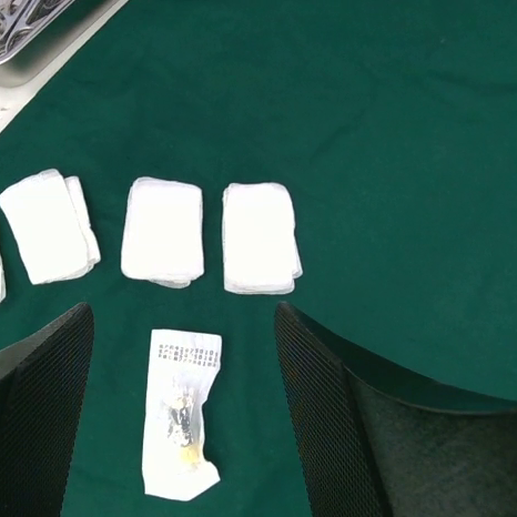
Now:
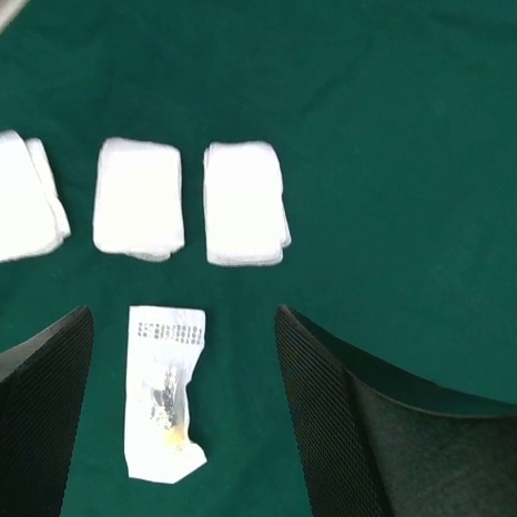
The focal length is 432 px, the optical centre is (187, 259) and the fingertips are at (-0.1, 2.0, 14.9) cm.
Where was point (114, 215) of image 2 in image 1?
[141, 244]
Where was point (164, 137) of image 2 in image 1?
[188, 177]
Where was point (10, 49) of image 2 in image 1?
[54, 97]
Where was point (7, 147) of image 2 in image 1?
[48, 182]
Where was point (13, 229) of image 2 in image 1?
[50, 254]
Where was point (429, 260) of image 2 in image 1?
[433, 295]
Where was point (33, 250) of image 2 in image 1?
[66, 274]
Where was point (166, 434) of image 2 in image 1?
[182, 451]
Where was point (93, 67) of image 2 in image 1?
[127, 114]
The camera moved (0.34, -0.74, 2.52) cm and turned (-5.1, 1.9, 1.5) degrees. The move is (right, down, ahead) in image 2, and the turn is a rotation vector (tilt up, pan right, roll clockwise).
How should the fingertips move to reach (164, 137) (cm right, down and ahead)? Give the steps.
In image 1: (188, 177)
Lens distortion: small
With the camera's turn undone = (188, 177) rotated by (5.1, -1.9, -1.5) degrees = (171, 137)
Disparity in x = 171 - 164 = 7 px, too small to triangulate
Depth by eye: about 27.9 cm
Right of the camera = (x - centre x) * depth / focal length = (164 - 187) * 27.9 / 432 = -1.5 cm
Down from the camera = (y - centre y) * depth / focal length = (137 - 259) * 27.9 / 432 = -7.9 cm
From the fingertips = (right, down, depth) - fingertips = (-1.5, -7.9, 27.9) - (-0.1, 2.0, 14.9) = (-1.4, -9.9, 13.0) cm
Is that point where the fingertips would close? no
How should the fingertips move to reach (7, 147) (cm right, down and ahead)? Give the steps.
In image 1: (48, 182)
Lens distortion: small, but the shift is too small to rely on once the turn is undone
Depth by eye: about 26.4 cm
Right of the camera: about -11.1 cm
Down from the camera: about -7.0 cm
From the fingertips = (right, down, depth) - fingertips = (-11.1, -7.0, 26.4) - (-0.1, 2.0, 14.9) = (-11.0, -9.0, 11.5) cm
Is that point where the fingertips would close? no
